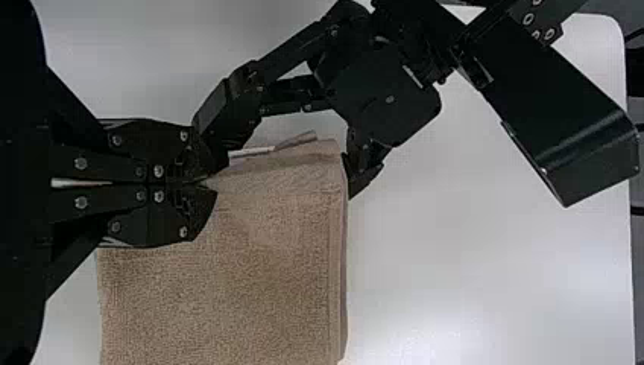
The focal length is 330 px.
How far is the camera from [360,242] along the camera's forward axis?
13.04 inches

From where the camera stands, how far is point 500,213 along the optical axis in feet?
1.279

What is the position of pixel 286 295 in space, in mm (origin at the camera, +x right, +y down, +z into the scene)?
(-32, 91, 261)

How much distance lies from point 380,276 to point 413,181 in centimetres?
10.4

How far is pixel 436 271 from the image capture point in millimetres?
363

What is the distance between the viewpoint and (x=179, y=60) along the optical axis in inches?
10.81

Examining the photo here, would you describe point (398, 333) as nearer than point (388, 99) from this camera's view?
No

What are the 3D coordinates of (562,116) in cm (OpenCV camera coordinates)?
(8.8, -2.4, 12.3)

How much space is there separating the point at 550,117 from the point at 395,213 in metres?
0.226

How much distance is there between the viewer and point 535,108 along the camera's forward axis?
12.9 cm

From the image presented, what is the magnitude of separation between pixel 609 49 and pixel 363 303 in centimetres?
46.8

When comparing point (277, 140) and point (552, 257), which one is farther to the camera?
point (552, 257)

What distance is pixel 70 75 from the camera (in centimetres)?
25.1

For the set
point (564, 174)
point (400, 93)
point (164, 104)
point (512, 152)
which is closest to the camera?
point (564, 174)

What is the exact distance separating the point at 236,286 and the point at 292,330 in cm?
5.9

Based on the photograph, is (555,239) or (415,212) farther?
(555,239)

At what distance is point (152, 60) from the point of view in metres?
0.268

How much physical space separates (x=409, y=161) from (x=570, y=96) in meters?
0.223

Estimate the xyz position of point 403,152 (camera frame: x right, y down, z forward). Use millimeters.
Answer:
(80, -29, 344)

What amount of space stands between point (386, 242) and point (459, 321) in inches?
5.43

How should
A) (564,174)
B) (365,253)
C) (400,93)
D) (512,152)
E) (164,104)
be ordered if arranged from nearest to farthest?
(564,174), (400,93), (164,104), (365,253), (512,152)

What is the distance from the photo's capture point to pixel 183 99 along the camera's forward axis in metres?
0.275

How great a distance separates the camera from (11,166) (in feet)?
0.306
